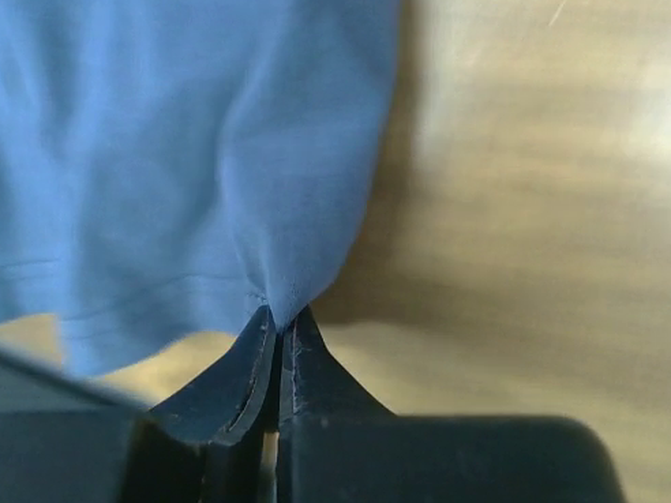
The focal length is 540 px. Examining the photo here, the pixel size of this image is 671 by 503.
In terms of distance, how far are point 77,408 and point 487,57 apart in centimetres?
24.5

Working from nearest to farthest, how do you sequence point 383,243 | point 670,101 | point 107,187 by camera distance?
point 670,101 → point 383,243 → point 107,187

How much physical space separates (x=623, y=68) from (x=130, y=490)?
119mm

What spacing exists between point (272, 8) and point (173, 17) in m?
0.03

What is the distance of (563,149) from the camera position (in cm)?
12.3

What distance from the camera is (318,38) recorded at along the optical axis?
5.06 inches

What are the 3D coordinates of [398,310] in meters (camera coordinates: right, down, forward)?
(0.018, 0.017, 0.160)

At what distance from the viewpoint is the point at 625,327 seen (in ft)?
0.44

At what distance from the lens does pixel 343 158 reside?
137 millimetres

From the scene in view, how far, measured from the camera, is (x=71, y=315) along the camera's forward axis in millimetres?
201

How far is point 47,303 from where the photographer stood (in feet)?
0.73

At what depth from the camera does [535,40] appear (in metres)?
0.12

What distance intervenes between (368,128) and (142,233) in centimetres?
8.9

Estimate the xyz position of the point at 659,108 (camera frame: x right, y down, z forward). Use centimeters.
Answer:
(6.6, -2.9, 11.3)

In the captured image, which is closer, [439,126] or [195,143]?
[439,126]

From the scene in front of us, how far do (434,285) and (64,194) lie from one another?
0.434 ft

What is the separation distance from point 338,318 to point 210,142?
6.6 cm

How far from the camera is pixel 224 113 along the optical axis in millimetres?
150

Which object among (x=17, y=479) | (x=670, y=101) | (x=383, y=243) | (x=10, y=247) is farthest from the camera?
(x=10, y=247)

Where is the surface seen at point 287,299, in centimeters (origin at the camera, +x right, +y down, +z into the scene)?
(-1.3, 1.2, 14.0)

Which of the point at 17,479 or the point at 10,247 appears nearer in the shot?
the point at 17,479

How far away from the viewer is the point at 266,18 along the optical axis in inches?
5.19
